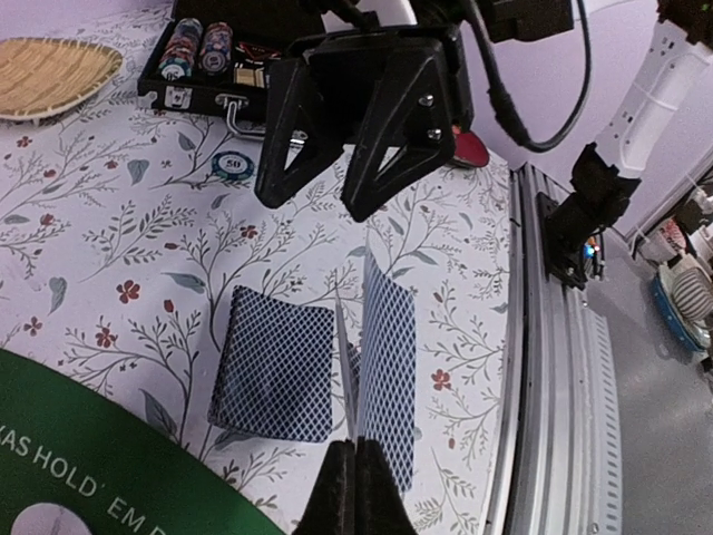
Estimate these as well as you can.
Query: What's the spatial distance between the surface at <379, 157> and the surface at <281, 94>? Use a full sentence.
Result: Measured in 3D, the distance from the surface at <379, 157> to the surface at <281, 94> is 6.7cm.
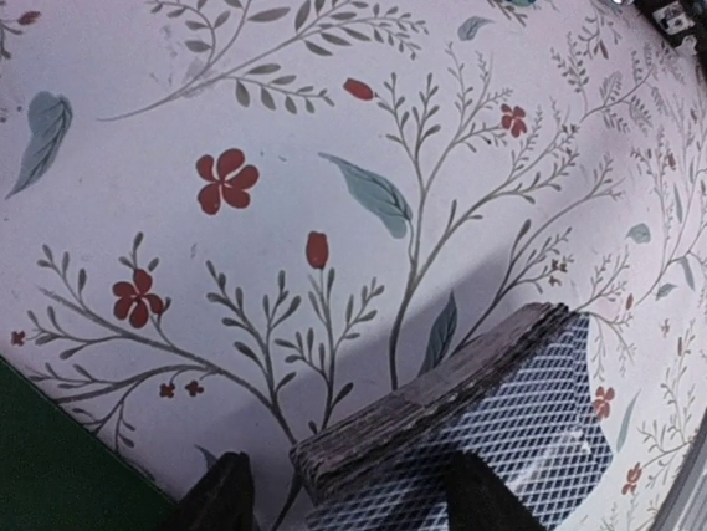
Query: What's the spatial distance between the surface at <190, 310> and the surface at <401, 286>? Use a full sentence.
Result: Measured in 3D, the distance from the surface at <190, 310> to the surface at <401, 286> is 5.7cm.
